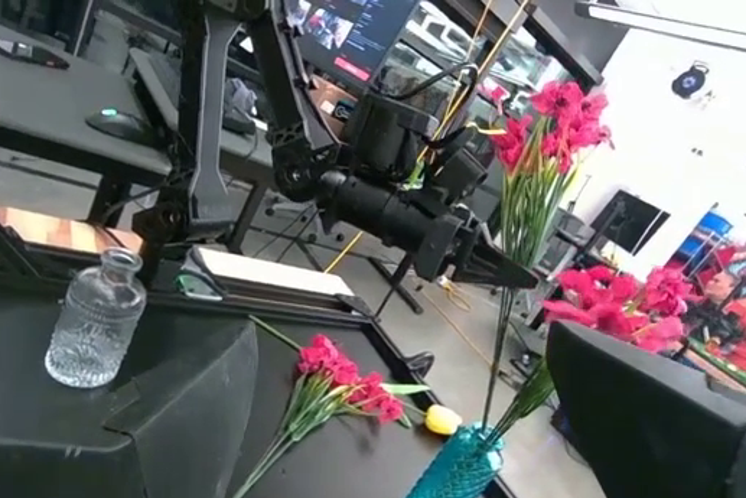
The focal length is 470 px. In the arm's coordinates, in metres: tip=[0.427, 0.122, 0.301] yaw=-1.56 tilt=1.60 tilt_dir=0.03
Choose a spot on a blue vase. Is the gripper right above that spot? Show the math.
Blue vase: pixel (461, 474)
Going straight down, the gripper lands: below the picture
Offset right in the picture ≈ 0.204 m
Offset up in the picture ≈ 0.270 m
Picture right, in the arm's axes = (cos(yaw), sin(yaw)) = (cos(-1.56), sin(-1.56)) = (0.011, -1.000)
Picture up, in the arm's axes = (-sin(yaw), cos(yaw)) = (1.000, 0.011)
Move = offset right × picture right + offset up × picture up = 0.204 × (0.011, -1.000) + 0.270 × (1.000, 0.011) = (0.272, -0.201) m
Goal = tip + move = (0.427, 0.122) + (0.272, -0.201) = (0.699, -0.079) m
Distance to move = √(0.272² + (-0.201)²) = 0.338 m
Lined up (within 0.02 m)? 0.338 ≥ 0.02, so no
